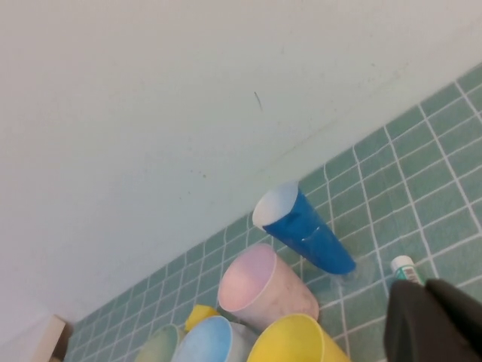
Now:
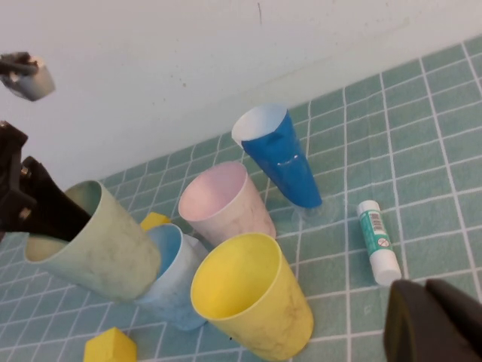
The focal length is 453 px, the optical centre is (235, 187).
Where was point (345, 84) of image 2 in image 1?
[353, 142]
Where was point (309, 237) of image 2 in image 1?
[351, 303]
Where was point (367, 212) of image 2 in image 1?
[400, 268]
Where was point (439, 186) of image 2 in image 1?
[465, 228]
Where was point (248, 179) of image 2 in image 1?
[278, 258]
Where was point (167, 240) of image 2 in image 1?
[214, 334]
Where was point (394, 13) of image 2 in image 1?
[381, 71]
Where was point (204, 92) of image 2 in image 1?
[224, 178]
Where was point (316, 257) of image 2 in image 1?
[362, 323]
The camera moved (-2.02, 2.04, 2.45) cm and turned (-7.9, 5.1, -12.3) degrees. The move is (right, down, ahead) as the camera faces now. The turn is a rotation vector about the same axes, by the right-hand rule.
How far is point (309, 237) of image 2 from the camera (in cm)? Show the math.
Same point in image 1: (351, 303)
Lens distortion: small
Corrected for the turn = (351, 303) rotated by (7.9, -5.1, 12.3) degrees = (287, 254)
Shift in x = 287 - 309 = -22 px
Pixels from centre = 287 - 235 = 52 px
Depth = (focal length * move right - pixels from centre * move ahead) / shift = (453 * (-2.02) - 52 * 2.45) / (-22) = (-915.06 - 127.4) / (-22) = -1042.46 / (-22) = 47.4 cm
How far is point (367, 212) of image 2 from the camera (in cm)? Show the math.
Same point in image 1: (400, 268)
Lens distortion: small
Corrected for the turn = (400, 268) rotated by (7.9, -5.1, 12.3) degrees = (340, 231)
Shift in x = 340 - 367 = -27 px
Pixels from centre = 340 - 235 = 105 px
Depth = (focal length * move right - pixels from centre * move ahead) / shift = (453 * (-2.02) - 105 * 2.45) / (-27) = (-915.06 - 257.25) / (-27) = -1172.31 / (-27) = 43.4 cm
